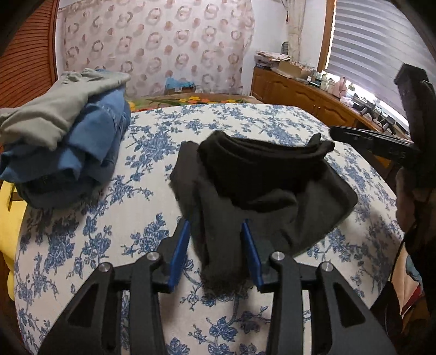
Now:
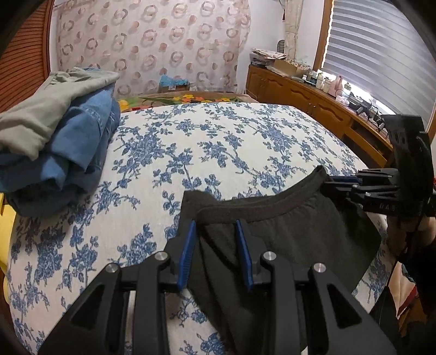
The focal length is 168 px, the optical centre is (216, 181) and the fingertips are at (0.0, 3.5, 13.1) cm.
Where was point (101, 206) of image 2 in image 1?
[115, 197]
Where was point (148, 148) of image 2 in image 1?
[159, 145]
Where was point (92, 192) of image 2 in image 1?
[105, 184]
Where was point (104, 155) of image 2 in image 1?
[117, 151]
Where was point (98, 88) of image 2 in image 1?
[112, 87]
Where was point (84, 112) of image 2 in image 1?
[101, 109]
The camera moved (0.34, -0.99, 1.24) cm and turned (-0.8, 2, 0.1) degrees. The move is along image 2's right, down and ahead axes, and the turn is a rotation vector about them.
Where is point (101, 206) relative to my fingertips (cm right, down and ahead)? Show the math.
Same point in image 1: (115, 197)
Lens distortion: too large to triangulate
Depth ≈ 14.4 cm
Right of the camera ≈ -12.0 cm
Down from the camera ≈ 2.6 cm
Offset = (right, down, depth) - fingertips = (-12.0, 2.6, 14.4) - (0.0, 3.5, 13.1) = (-12.0, -0.9, 1.3) cm
Would closing now pinch that exact spot? no
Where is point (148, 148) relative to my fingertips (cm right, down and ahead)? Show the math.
Same point in image 1: (159, 145)
Lens distortion: small
Without the rotation = (159, 145) rotated by (0.8, -2, -0.1) degrees = (152, 142)
Shift in y = 142 - 148 = -6 px, too small to triangulate
Depth ≈ 21.8 cm
Right of the camera ≈ -9.6 cm
Down from the camera ≈ -4.6 cm
Offset = (right, down, depth) - fingertips = (-9.6, -4.6, 21.8) - (0.0, 3.5, 13.1) = (-9.6, -8.1, 8.7) cm
Would closing now pinch that exact spot? no
